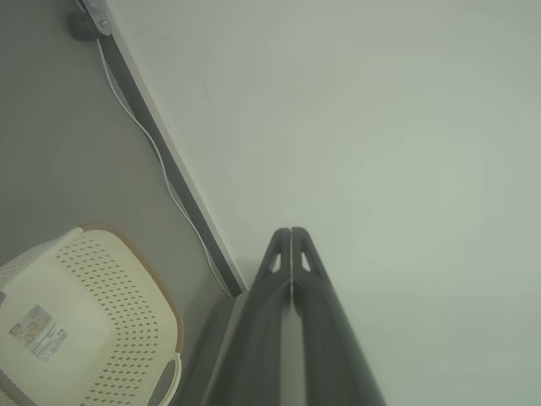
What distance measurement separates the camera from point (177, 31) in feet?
2.142

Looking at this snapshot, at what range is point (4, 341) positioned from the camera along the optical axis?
1.303 ft

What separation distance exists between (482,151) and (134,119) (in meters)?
0.889

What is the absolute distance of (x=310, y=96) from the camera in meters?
0.657

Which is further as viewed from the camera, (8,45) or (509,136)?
(509,136)

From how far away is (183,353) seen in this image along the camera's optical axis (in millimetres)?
729

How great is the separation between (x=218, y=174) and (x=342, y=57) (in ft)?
1.453

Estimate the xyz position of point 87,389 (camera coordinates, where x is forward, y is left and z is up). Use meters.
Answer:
(0.477, 0.318, -0.324)

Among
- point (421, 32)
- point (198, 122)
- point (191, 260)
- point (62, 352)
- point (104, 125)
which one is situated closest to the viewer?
point (62, 352)

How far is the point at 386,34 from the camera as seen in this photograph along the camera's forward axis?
0.562m

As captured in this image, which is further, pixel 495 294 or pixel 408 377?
pixel 408 377

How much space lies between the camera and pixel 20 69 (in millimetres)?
515

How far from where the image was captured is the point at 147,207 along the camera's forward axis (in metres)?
0.745

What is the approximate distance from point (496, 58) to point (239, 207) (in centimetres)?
73.0

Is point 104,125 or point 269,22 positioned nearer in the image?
point 269,22

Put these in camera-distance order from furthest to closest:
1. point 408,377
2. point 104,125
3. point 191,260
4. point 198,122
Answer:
point 408,377
point 191,260
point 198,122
point 104,125

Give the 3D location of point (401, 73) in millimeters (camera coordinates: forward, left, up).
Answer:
(590, -290, 286)

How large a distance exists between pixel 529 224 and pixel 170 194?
1.026 m

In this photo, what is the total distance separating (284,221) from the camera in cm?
84.7

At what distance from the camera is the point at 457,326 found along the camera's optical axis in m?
0.901

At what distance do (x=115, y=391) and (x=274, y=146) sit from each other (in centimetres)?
61.1

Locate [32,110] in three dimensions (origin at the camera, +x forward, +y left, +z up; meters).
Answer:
(0.523, 0.427, 0.166)

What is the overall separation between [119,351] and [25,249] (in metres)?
0.246
